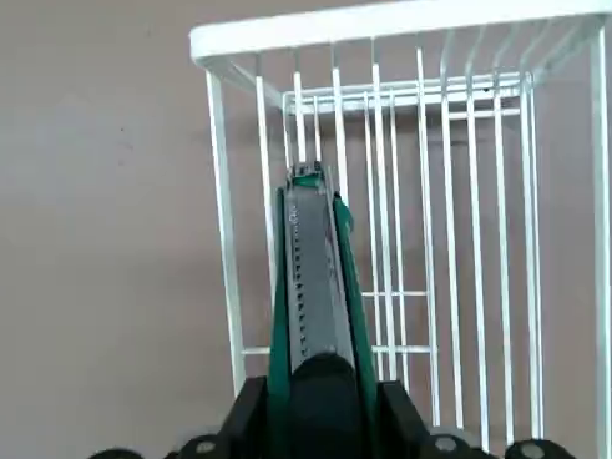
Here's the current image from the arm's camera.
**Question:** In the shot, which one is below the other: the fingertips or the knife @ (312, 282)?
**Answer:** The fingertips.

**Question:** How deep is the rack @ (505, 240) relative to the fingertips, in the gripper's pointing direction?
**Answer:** Roughly 8.5 inches.

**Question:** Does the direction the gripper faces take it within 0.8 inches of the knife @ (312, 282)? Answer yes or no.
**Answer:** No.

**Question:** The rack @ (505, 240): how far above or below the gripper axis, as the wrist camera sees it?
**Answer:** 0.8 inches up.

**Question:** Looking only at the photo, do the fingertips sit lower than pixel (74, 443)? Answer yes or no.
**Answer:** No.

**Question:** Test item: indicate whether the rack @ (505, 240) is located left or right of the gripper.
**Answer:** Right.

